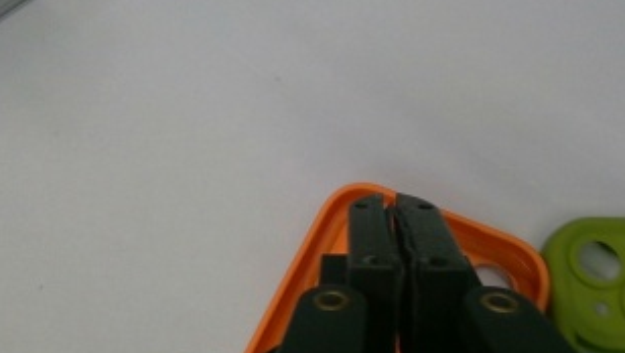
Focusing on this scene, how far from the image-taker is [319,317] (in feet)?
0.21

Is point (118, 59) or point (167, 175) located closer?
point (167, 175)

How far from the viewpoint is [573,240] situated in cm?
13.2

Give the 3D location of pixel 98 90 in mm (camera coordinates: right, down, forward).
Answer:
(-106, -43, 228)

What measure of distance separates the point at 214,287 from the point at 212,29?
0.441 feet

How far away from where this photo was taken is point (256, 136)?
0.19m

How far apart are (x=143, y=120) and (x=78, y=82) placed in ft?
0.17

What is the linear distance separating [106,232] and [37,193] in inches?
1.76

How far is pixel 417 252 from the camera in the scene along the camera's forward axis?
78 mm

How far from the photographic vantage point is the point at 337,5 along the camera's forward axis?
22.1 centimetres

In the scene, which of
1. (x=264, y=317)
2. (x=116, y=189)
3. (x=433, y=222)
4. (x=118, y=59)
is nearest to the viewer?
(x=433, y=222)

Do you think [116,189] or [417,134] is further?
[116,189]

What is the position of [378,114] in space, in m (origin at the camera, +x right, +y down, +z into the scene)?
(0.028, -0.026, 0.184)

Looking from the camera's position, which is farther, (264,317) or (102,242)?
(102,242)

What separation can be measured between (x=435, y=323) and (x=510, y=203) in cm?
9.8

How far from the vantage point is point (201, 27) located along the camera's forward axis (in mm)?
234

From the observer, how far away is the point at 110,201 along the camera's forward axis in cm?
19.4

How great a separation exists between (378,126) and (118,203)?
0.11 metres

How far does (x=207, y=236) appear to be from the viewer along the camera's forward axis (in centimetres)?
17.5

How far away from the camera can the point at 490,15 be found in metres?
0.20

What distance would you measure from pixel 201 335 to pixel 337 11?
15.9 cm

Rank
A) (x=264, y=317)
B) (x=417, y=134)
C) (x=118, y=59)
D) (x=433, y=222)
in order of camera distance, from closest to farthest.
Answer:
(x=433, y=222) < (x=264, y=317) < (x=417, y=134) < (x=118, y=59)

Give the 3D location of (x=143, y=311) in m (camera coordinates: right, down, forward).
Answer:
(-0.063, 0.050, 0.166)
